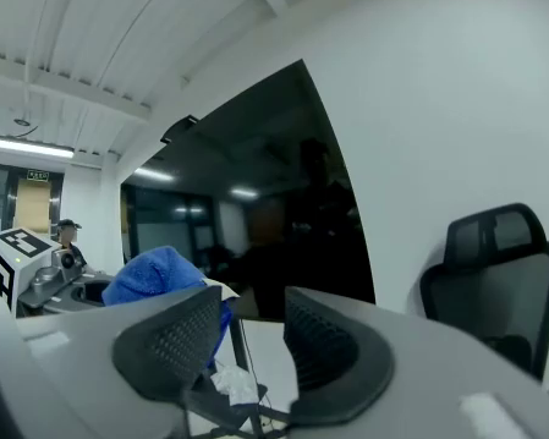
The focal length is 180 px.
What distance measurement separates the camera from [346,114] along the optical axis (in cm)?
76.5

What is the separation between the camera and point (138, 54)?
980mm

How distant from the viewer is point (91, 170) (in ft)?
7.00

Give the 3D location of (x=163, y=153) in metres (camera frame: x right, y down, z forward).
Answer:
(-0.503, -0.296, 0.715)

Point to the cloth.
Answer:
[152, 273]

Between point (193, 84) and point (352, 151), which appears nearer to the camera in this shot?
point (352, 151)

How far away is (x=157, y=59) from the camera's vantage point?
1.10 metres

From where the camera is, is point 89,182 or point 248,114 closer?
point 248,114

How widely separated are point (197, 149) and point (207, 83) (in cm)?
109.3

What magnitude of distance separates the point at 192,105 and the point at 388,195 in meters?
1.57

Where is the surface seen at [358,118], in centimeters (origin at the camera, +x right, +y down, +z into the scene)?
(39.3, -45.0, 73.9)

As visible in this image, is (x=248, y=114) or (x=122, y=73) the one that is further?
(x=122, y=73)

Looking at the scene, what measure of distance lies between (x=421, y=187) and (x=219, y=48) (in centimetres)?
178.1

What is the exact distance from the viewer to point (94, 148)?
1.99 meters

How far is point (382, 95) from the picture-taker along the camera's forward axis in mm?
673

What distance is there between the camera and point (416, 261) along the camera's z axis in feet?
2.09

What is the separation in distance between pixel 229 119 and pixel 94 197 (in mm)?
3192

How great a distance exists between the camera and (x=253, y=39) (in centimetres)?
98.7
